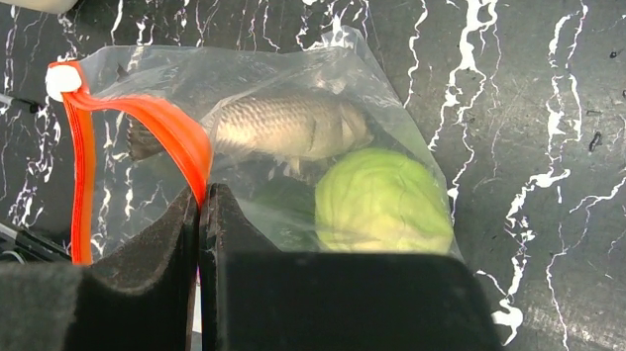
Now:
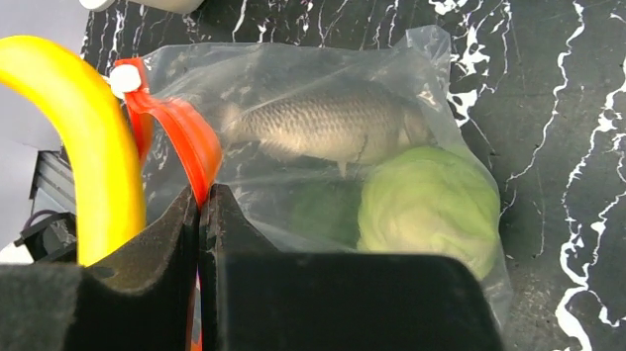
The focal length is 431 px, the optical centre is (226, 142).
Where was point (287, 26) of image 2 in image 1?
[166, 22]
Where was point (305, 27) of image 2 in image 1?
[183, 22]
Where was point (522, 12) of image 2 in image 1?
[377, 0]
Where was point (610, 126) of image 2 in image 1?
[454, 100]
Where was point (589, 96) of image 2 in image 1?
[436, 75]
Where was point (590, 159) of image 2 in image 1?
[442, 132]
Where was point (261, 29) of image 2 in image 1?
[140, 26]
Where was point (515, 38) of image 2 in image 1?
[373, 24]
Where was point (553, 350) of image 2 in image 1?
hidden
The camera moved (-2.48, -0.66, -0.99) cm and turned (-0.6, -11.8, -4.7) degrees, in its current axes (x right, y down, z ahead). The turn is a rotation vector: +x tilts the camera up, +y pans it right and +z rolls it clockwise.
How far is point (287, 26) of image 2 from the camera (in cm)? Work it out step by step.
Same point in image 1: (166, 22)
Lens distortion: small
Without the rotation = (166, 22) rotated by (0.6, 11.8, 4.7) degrees = (265, 17)
Disparity in x = 265 - 287 = -22 px
Pixels from centre = 265 - 226 = 39 px
Depth = (focal length · move right - pixels from centre · move ahead) / disparity = (431 · (-2.48) - 39 · (-0.99)) / (-22) = (-1068.88 - (-38.61)) / (-22) = -1030.27 / (-22) = 46.8 cm
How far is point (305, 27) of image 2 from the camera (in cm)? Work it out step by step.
Same point in image 1: (183, 22)
Lens distortion: small
Without the rotation = (183, 22) rotated by (0.6, 11.8, 4.7) degrees = (282, 17)
Disparity in x = 282 - 305 = -23 px
Pixels from centre = 282 - 226 = 56 px
Depth = (focal length · move right - pixels from centre · move ahead) / disparity = (431 · (-2.48) - 56 · (-0.99)) / (-23) = (-1068.88 - (-55.44)) / (-23) = -1013.44 / (-23) = 44.1 cm
